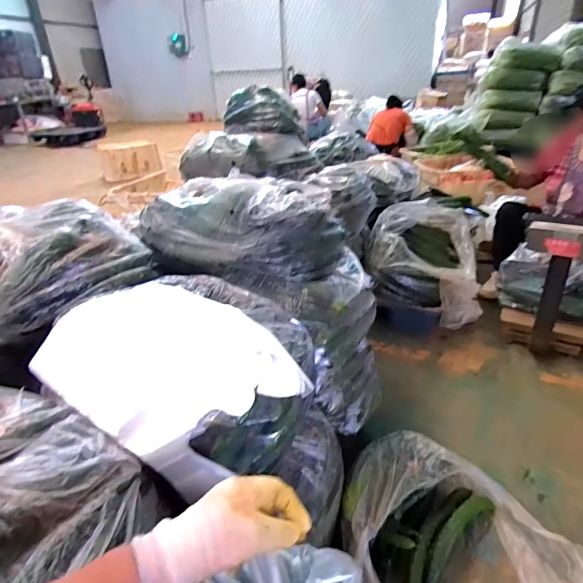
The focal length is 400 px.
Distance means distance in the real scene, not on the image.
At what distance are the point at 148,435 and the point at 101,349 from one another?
0.664 ft

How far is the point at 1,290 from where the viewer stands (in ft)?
2.65

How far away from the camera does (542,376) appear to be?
138.0cm

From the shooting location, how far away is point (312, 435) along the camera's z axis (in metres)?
0.85

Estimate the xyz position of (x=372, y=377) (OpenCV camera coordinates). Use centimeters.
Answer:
(22.2, 23.6, 109.6)

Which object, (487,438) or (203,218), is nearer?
(203,218)

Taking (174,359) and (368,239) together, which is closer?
(174,359)

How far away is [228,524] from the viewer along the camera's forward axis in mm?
334

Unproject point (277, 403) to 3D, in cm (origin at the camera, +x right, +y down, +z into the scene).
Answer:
(-2.3, 18.1, 64.3)

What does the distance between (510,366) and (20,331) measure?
1463 millimetres

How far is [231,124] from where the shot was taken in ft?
5.92

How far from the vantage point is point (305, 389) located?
633mm

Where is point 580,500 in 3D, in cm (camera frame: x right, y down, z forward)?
(74.1, 53.7, 102.0)

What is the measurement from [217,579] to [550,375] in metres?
1.38

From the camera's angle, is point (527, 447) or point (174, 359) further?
point (527, 447)

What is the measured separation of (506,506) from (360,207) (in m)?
1.08

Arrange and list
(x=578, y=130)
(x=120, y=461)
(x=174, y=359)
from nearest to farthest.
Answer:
(x=120, y=461) → (x=174, y=359) → (x=578, y=130)

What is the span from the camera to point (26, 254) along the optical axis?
82.7 centimetres

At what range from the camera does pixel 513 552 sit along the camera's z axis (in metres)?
0.89

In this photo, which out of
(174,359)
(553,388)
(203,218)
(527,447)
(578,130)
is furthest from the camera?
(578,130)

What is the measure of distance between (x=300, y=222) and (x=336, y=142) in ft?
4.72

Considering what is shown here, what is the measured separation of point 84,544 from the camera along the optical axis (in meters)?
0.43

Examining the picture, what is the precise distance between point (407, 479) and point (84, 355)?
721 millimetres
